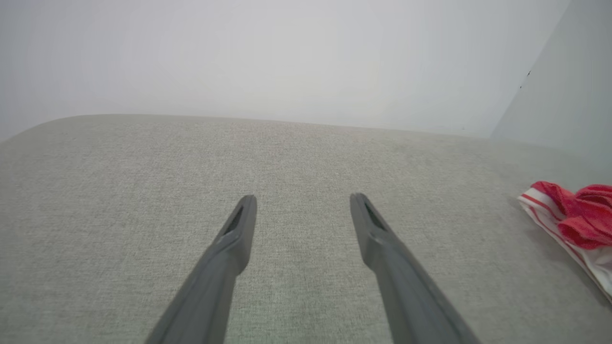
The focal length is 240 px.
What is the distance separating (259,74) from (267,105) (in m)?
0.074

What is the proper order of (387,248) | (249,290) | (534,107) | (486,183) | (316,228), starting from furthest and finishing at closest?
(534,107), (486,183), (316,228), (249,290), (387,248)

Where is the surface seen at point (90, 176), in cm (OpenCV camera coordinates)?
(-22.2, 1.2, 23.7)

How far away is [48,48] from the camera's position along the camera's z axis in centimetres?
43.7

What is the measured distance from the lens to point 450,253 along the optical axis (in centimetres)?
20.0

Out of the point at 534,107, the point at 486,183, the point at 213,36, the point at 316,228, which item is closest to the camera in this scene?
the point at 316,228

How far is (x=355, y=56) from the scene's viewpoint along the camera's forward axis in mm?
531

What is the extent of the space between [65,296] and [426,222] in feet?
0.935

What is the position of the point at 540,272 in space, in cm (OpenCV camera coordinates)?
(20.4, 9.4, 19.5)

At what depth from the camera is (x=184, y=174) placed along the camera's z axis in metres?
0.249

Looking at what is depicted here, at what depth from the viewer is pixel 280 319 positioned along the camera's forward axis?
147 millimetres

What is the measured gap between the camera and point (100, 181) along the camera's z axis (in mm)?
232

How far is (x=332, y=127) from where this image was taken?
1.333 feet

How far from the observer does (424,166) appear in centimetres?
31.2

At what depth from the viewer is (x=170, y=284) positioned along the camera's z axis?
0.514 feet

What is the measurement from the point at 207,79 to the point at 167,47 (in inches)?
3.65

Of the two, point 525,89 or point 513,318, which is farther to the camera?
point 525,89

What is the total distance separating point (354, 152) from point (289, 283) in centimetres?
20.3

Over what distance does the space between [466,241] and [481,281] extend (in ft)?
0.127

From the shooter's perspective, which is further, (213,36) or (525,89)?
(525,89)

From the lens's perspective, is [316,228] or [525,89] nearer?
[316,228]

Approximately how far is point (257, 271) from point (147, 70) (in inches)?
20.34

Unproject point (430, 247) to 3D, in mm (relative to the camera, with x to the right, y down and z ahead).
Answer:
(108, 72, 203)
